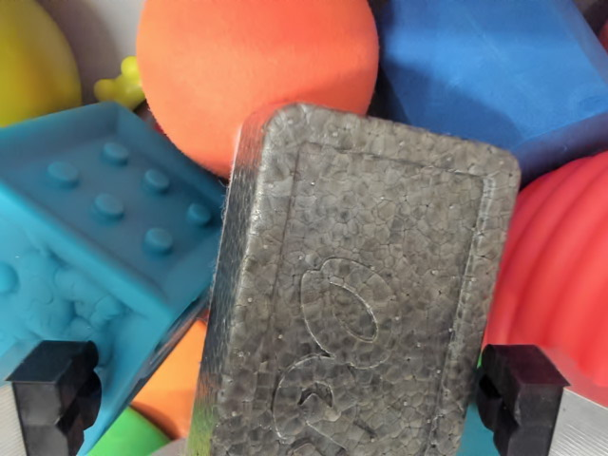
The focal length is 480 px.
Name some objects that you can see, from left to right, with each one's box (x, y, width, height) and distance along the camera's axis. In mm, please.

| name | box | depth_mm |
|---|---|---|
| blue block | [0, 103, 224, 351] | 101 |
| small yellow toy | [0, 0, 82, 127] | 125 |
| green object | [88, 408, 82, 48] | 170 |
| small yellow toy | [94, 56, 51, 53] | 154 |
| orange object | [131, 321, 75, 118] | 176 |
| orange object | [137, 0, 242, 177] | 102 |
| gray metallic block | [188, 105, 331, 351] | 88 |
| blue block | [372, 0, 236, 181] | 106 |
| orange object | [485, 152, 123, 235] | 107 |

